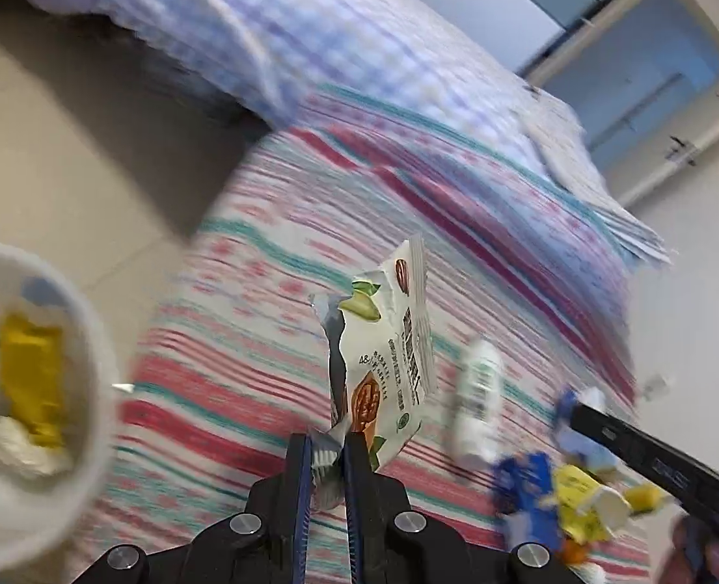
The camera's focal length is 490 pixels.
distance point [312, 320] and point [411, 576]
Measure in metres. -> Looks like 0.213 metres.
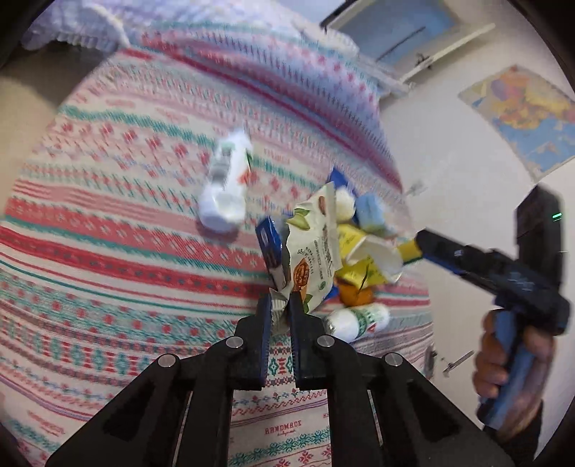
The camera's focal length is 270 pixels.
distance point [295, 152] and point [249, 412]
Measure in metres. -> Looks like 0.313 metres.
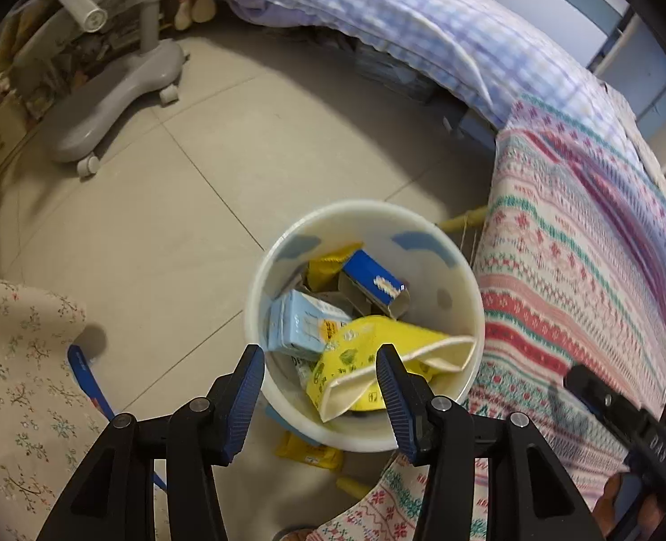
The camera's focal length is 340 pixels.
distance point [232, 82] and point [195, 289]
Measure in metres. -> Looks like 0.657 metres.
